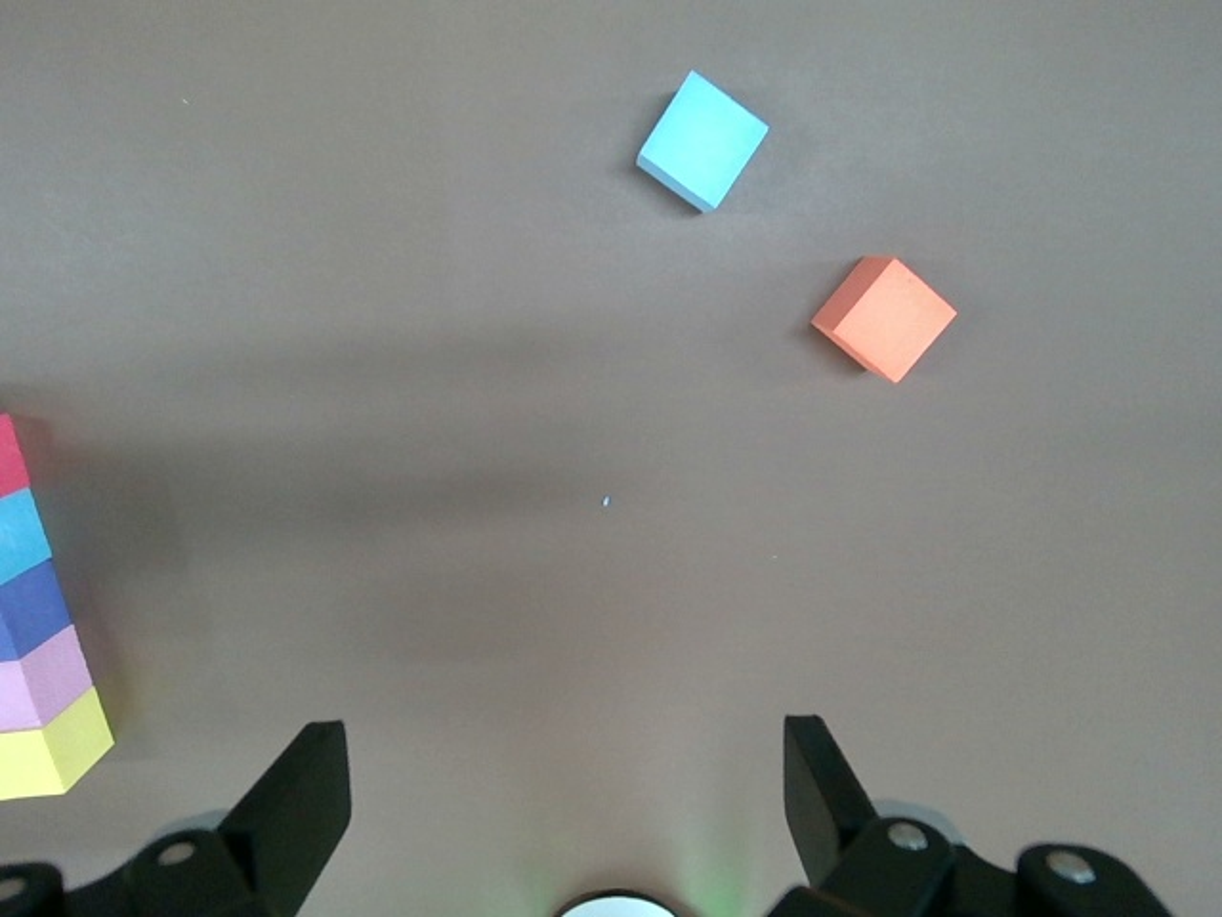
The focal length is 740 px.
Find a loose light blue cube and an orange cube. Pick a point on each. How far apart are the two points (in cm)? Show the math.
Loose light blue cube: pixel (701, 138), depth ≈ 46.2 cm
Orange cube: pixel (884, 316), depth ≈ 49.3 cm
Gap in the image plane ≈ 16.5 cm
Depth gap = 49.3 - 46.2 = 3.1 cm
Straight-line distance = √(gap in the image plane² + depth gap²) = √(16.5² + 3.1²) = 16.8 cm
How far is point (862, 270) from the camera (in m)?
0.525
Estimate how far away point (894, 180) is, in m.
0.525
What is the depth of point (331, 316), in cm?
54.8
